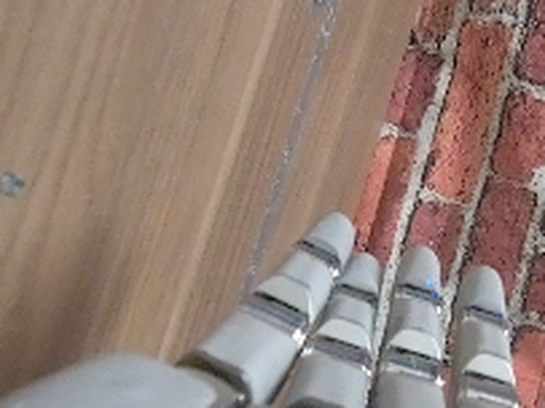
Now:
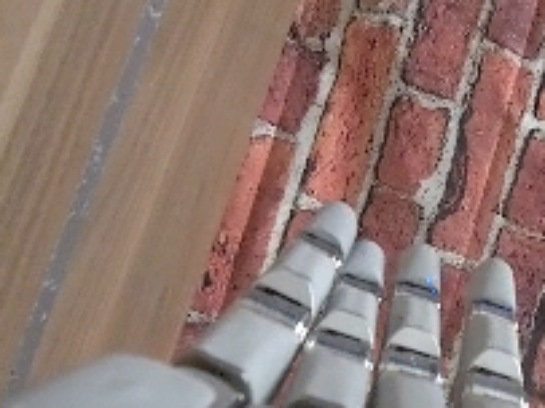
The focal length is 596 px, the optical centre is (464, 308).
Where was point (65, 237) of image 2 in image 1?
[262, 230]
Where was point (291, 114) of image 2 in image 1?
[411, 114]
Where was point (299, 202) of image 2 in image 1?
[421, 196]
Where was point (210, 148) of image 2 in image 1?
[352, 150]
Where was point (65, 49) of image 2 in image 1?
[273, 70]
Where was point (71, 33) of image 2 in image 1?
[276, 57]
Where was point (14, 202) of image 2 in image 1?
[237, 201]
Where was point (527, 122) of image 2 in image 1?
out of view
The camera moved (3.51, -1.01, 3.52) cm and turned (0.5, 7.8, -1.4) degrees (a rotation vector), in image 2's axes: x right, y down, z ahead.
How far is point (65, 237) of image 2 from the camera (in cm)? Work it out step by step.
Same point in image 1: (262, 230)
Lens distortion: small, but non-square pixels can throw off triangulation
Depth ≈ 30.3 cm
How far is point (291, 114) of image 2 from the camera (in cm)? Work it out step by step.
Same point in image 1: (411, 114)
Lens distortion: small, but non-square pixels can throw off triangulation
Depth ≈ 60.3 cm
